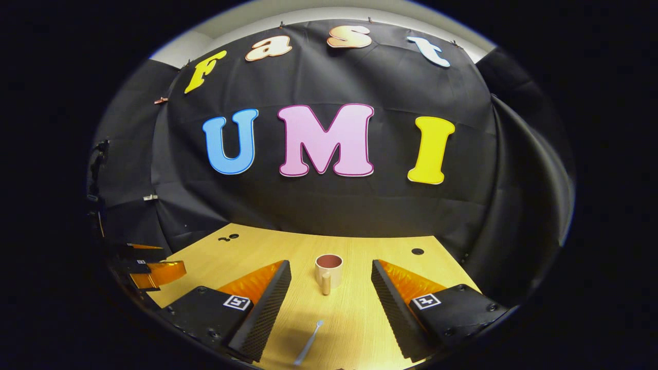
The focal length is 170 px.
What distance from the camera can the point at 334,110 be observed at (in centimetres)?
53.1

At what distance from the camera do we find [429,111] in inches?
18.83

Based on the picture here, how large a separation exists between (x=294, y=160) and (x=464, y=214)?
0.821m

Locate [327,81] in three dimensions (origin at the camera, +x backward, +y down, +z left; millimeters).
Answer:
(-491, -454, 7)

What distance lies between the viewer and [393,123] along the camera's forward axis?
1.724 feet

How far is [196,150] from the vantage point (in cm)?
62.4

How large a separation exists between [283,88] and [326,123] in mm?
248

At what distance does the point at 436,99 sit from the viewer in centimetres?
45.1

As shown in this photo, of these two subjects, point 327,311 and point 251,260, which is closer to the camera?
point 327,311

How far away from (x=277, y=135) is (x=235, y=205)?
46.1cm

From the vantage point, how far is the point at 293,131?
1.867 ft

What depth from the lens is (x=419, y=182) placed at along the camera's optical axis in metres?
0.583

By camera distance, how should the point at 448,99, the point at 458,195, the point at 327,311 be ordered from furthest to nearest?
the point at 458,195 > the point at 448,99 > the point at 327,311

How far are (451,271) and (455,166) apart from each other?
463 mm

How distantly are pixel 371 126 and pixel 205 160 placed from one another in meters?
0.790

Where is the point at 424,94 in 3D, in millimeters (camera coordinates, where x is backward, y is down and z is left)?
(-455, -418, -368)

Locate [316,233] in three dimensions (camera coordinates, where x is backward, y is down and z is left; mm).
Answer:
(-739, 228, 58)

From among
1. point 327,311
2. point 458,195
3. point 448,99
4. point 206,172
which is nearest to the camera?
point 327,311

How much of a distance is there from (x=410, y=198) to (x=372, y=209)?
0.167 meters

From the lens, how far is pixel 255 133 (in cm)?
58.1

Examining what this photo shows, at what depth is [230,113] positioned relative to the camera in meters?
0.548

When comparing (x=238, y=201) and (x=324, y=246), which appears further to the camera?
(x=238, y=201)

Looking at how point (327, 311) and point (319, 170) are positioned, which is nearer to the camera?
point (327, 311)
